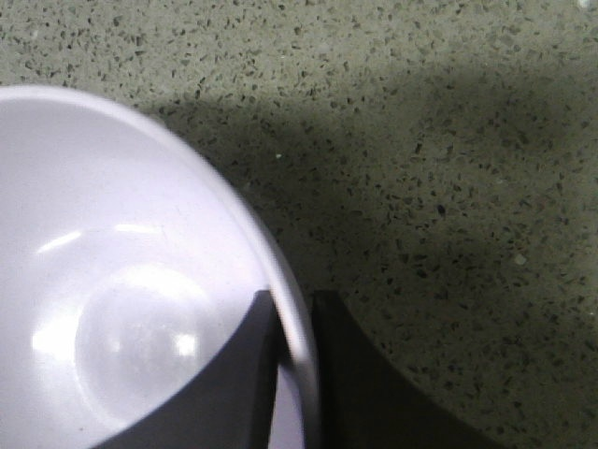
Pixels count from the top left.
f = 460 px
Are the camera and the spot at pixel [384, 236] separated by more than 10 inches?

Nope

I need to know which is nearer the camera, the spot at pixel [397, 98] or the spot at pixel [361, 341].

That would be the spot at pixel [361, 341].

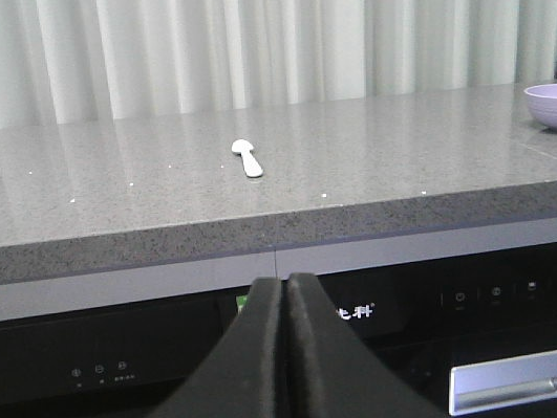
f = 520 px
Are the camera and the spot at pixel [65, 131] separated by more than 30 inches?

Yep

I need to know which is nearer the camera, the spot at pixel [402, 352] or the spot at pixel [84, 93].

That would be the spot at pixel [402, 352].

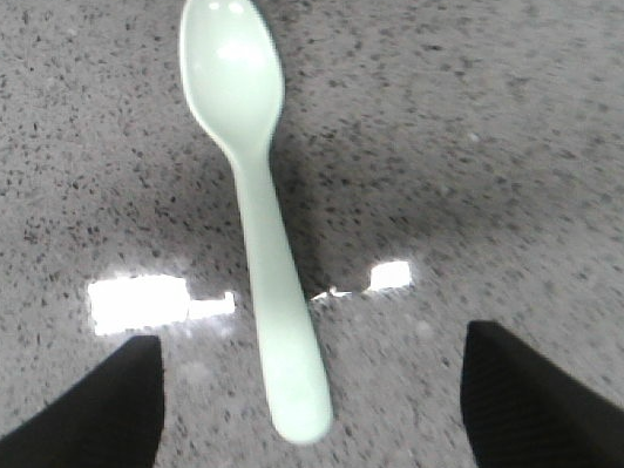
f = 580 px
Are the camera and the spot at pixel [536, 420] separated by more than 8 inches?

Nope

